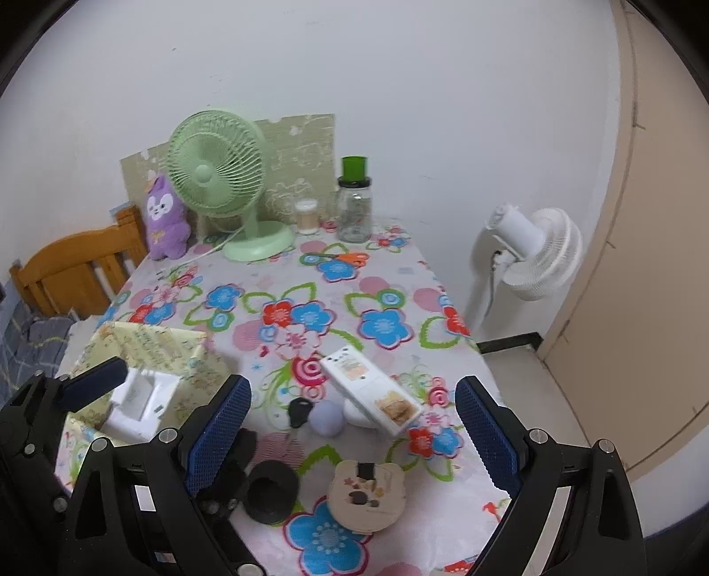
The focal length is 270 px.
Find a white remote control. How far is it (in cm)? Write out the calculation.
Pixel: (370, 390)
Edges: (354, 406), (384, 372)
Span in the image = sqrt((384 - 354)^2 + (406 - 372)^2) = 45 px
True span: about 4.8 cm
Distance from the camera = focal length * true span / span in the image = 270 * 4.8 / 45 = 28.8 cm
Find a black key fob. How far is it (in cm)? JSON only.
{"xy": [300, 412], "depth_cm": 29.0}
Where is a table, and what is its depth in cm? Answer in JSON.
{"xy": [390, 274], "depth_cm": 50.0}
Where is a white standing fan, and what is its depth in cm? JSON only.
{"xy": [539, 254], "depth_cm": 58.7}
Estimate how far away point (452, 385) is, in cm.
31.7
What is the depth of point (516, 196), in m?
0.702
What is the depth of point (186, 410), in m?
0.203
